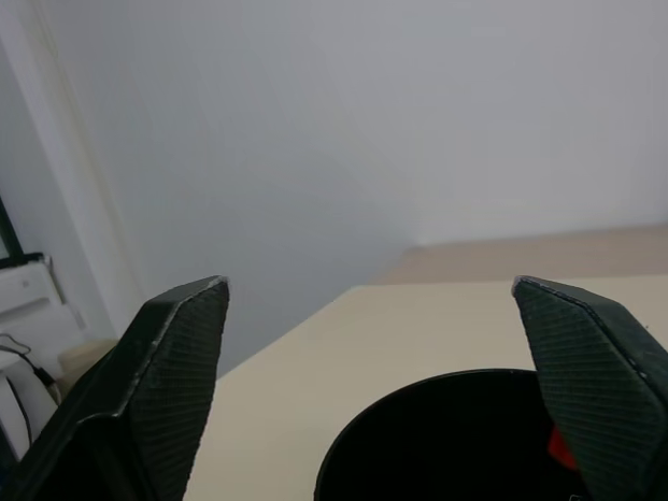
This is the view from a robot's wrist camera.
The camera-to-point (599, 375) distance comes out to 3 in.
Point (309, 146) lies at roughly 33 in from the camera.
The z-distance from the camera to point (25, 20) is 45 in.
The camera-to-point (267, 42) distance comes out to 32 in.
